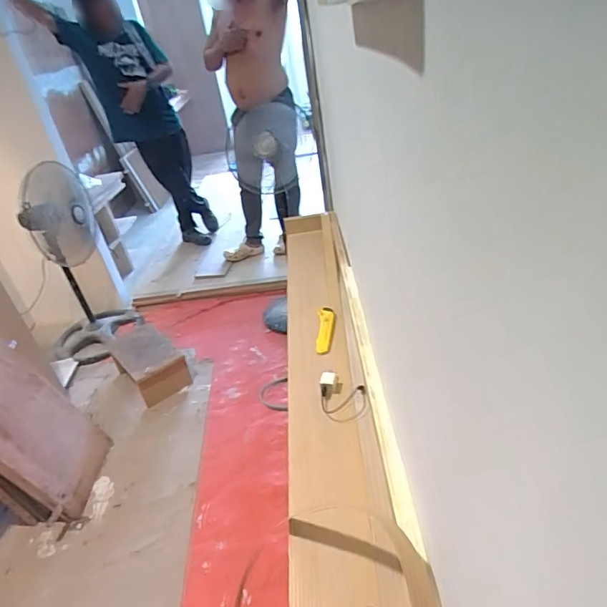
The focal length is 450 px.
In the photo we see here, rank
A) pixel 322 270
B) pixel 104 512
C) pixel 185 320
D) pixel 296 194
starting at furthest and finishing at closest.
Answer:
pixel 185 320 > pixel 296 194 > pixel 104 512 > pixel 322 270

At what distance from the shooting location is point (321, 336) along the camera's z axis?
37.92 inches

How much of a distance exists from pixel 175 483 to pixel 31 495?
1.561 feet

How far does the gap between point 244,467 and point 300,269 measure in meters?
0.847

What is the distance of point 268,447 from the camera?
181.7cm

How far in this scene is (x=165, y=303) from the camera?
2761 millimetres

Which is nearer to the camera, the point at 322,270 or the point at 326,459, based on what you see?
the point at 326,459

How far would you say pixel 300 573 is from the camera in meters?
0.583

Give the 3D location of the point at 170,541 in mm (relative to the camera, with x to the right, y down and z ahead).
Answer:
(-450, 802, 1526)

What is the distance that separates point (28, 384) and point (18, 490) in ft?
1.187

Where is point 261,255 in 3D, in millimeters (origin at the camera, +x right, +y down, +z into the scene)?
(-269, -306, 2912)

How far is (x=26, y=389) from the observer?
164.1 centimetres

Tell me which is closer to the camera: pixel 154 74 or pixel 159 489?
pixel 159 489

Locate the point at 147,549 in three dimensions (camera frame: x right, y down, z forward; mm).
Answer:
(-521, 823, 1515)

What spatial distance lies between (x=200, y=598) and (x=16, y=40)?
2096mm

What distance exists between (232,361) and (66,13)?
1.613 meters

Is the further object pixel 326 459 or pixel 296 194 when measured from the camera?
pixel 296 194

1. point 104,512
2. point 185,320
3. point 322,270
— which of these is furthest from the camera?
point 185,320

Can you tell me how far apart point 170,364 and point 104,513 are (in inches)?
25.67

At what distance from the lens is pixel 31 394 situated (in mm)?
1653

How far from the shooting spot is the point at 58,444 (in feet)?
5.477

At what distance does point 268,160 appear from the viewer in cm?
193.1

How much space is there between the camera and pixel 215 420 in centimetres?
199.8
